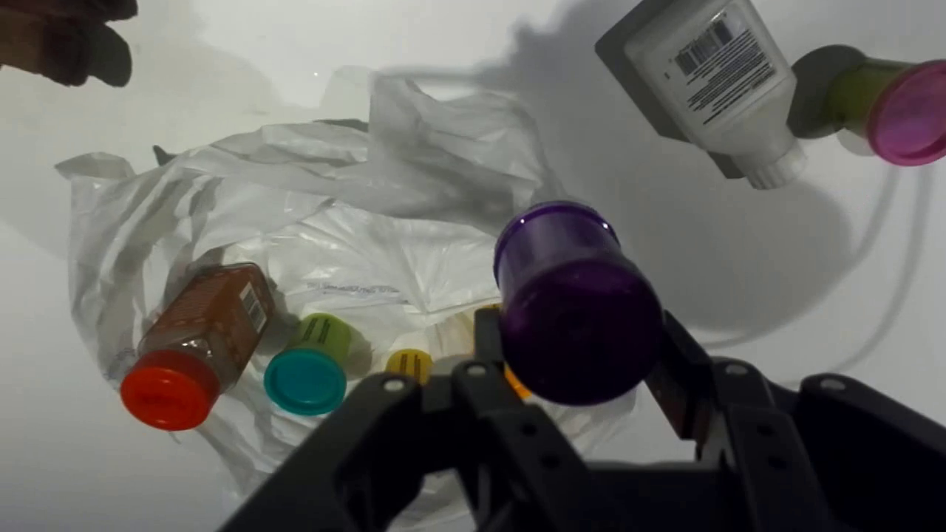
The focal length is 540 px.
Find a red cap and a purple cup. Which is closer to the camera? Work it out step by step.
Red cap: at (168, 385), depth: about 27.1 cm
Purple cup: at (582, 312), depth: about 14.4 cm
Comparison: 14.4 < 27.1
Closer: purple cup
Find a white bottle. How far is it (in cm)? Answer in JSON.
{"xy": [704, 54], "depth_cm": 26.5}
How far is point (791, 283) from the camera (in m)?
0.379
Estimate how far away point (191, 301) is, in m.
0.310
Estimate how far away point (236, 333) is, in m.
0.313
